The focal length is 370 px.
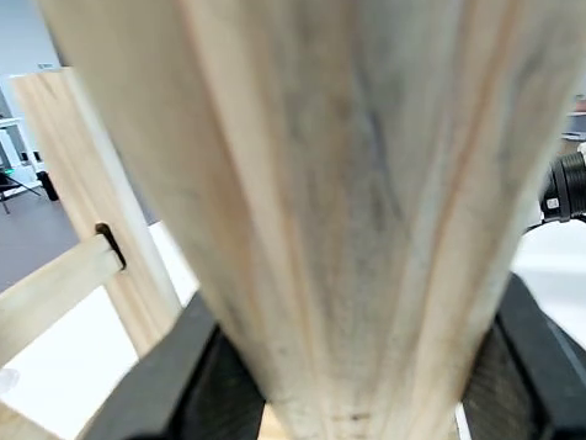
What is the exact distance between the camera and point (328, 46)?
0.04 meters

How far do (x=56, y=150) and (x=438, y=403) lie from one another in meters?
0.23

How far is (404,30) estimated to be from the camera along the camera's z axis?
4.0cm

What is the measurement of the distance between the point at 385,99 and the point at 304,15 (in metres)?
0.01

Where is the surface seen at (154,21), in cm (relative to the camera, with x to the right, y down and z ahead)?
(-1.4, -2.1, 4.4)

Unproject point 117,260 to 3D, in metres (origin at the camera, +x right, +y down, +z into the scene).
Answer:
(-0.106, 0.026, 0.243)

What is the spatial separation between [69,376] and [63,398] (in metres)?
0.03

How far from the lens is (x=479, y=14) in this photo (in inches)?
1.56

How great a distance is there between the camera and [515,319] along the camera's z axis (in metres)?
0.06

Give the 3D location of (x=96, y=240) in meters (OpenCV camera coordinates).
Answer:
(-0.114, 0.013, 0.234)

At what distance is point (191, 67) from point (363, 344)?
47 mm

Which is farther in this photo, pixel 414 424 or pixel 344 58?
pixel 414 424

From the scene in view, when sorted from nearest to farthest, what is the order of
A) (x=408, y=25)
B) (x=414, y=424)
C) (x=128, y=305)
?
(x=408, y=25), (x=414, y=424), (x=128, y=305)

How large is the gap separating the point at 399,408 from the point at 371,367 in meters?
0.01

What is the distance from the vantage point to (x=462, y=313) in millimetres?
57

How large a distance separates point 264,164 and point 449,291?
3.4 centimetres

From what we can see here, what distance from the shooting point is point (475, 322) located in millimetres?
59

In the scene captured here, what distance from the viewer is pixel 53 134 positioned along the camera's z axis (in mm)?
220

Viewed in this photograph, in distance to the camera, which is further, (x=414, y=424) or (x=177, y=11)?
(x=414, y=424)

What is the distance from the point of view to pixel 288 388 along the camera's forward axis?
70 millimetres

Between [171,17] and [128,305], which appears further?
[128,305]

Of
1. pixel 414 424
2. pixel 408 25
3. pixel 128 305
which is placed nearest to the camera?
pixel 408 25

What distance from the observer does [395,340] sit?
5.9 centimetres
